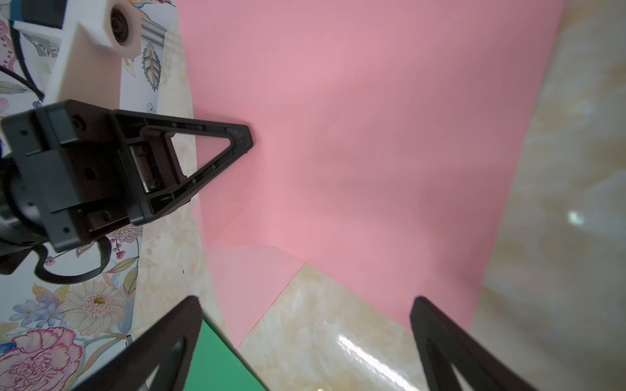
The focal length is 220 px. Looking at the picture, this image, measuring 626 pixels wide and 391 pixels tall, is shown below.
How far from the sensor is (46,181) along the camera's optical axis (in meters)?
0.101

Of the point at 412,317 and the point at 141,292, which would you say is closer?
the point at 412,317

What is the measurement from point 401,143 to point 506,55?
5.4 cm

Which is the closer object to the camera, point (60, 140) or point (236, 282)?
point (60, 140)

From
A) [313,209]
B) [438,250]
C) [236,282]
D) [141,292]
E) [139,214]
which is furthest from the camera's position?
[141,292]

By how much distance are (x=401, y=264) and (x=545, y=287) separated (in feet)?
0.177

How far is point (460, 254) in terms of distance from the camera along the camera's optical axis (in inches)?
4.08

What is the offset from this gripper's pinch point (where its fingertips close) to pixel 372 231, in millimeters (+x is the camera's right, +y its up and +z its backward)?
(40, 26, -39)

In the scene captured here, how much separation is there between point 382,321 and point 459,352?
64 mm

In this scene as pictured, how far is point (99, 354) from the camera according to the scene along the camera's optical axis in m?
0.540

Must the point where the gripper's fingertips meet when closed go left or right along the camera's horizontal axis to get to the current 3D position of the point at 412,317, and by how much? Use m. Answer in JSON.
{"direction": "right", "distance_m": 0.047}

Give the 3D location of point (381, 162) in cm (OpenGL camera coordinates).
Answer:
(4.6, 1.4, -13.2)

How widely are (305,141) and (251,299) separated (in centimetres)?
15.0

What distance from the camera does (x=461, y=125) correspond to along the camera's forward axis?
106 mm

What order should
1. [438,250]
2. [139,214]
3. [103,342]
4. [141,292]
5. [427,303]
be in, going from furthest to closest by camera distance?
[103,342]
[141,292]
[139,214]
[438,250]
[427,303]

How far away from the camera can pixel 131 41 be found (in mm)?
153

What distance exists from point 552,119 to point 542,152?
12mm

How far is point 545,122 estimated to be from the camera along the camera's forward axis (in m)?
0.088

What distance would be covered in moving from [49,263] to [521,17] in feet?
2.528

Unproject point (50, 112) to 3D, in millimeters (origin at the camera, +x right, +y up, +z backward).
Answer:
(-119, 32, -101)

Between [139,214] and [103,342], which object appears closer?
[139,214]

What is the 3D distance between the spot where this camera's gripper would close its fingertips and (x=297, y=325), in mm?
89

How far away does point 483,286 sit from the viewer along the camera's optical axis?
3.83 inches

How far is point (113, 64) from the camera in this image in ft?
0.498

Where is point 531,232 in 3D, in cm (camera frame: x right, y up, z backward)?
(9.1, -1.7, -8.9)

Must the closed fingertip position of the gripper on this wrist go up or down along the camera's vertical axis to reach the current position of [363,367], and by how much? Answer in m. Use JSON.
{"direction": "down", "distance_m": 0.051}

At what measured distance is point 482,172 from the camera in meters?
0.100
